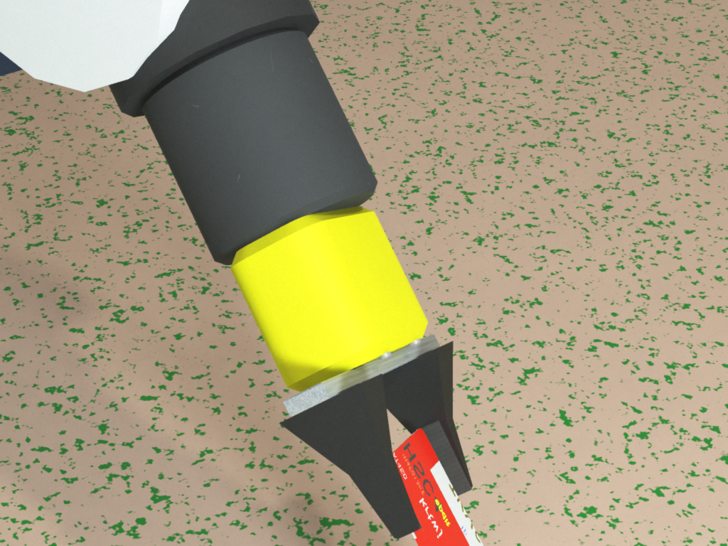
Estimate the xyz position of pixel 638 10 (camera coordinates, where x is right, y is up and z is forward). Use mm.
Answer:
(206, 197, 1261)

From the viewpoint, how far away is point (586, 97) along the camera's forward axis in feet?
3.743

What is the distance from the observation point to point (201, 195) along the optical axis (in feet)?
1.990

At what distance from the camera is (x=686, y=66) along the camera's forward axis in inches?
46.45

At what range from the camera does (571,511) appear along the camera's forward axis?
783mm

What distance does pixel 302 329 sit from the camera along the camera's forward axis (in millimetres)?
590

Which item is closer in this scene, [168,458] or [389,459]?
[389,459]

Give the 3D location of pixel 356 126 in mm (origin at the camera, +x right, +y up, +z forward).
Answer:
(-5, 96, 1107)

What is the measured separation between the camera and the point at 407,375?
651mm

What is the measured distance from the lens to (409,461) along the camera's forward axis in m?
0.618

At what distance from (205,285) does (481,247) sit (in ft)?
0.531

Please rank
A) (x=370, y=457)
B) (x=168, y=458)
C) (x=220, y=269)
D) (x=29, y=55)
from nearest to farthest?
(x=370, y=457)
(x=29, y=55)
(x=168, y=458)
(x=220, y=269)

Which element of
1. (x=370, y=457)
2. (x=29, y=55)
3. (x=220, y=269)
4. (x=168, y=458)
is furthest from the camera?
(x=220, y=269)

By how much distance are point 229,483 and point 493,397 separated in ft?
0.480

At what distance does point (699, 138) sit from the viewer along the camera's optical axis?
1.089 m

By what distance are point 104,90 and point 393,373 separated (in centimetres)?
56.0

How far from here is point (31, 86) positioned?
3.807 ft

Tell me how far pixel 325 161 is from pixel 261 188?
0.082ft

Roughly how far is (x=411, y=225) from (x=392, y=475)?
430 millimetres

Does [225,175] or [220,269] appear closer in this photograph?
[225,175]

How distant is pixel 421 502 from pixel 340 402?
0.201 ft

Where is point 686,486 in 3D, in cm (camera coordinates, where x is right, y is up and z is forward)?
(15.3, -10.1, 79.7)
